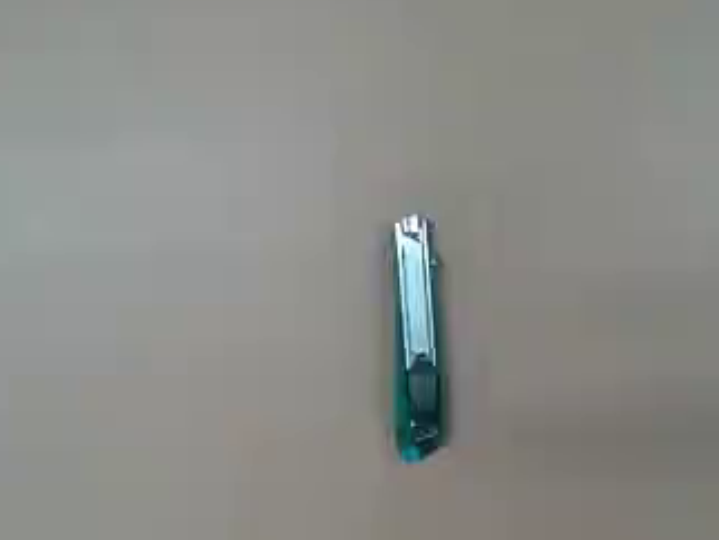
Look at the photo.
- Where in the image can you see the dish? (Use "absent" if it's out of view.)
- absent
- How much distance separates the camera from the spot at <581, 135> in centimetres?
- 60.5 centimetres
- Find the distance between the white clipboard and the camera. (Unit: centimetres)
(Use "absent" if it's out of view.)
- absent
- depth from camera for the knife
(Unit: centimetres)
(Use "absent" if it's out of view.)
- 60.4 centimetres
